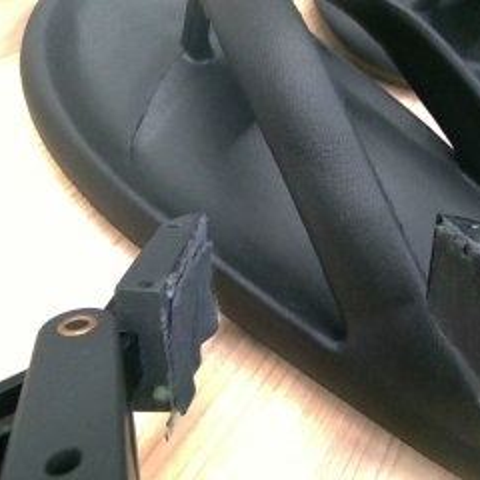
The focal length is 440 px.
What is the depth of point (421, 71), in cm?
15.3
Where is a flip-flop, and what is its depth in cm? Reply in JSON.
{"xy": [217, 119], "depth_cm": 16.1}
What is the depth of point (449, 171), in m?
0.166
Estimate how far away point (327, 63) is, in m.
0.176
